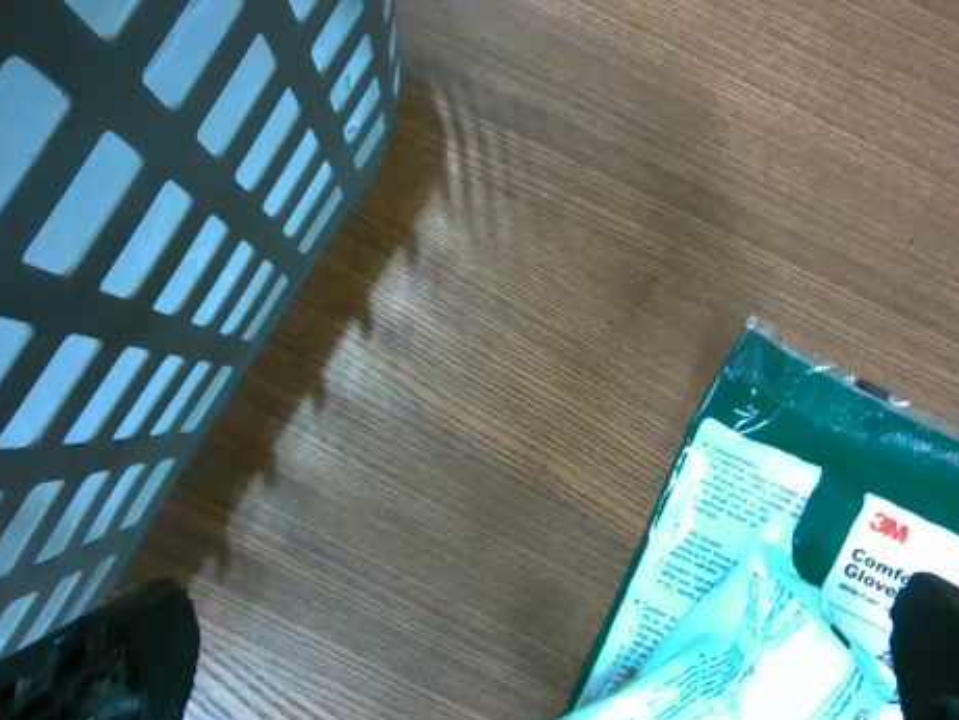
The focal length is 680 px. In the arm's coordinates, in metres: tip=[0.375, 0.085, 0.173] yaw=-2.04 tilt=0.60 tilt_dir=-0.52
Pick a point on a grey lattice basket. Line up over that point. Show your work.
Grey lattice basket: at (134, 142)
Where the gripper would land: (530, 520)
Offset right in the image: about -0.074 m
Offset up in the image: about 0.078 m
Image right, in the arm's axes = (cos(yaw), sin(yaw)) = (cos(-2.04), sin(-2.04)) = (-0.452, -0.892)
Image up, in the arm's axes = (-sin(yaw), cos(yaw)) = (0.892, -0.452)
Move = offset right * image right + offset up * image up = -0.074 * (-0.452, -0.892) + 0.078 * (0.892, -0.452) = (0.103, 0.031) m
New position = tip + move = (0.375, 0.085) + (0.103, 0.031) = (0.478, 0.116) m
Distance to move = sqrt(0.103^2 + 0.031^2) = 0.108 m
Already lined up (within 0.02 m)? 0.108 >= 0.02, so no
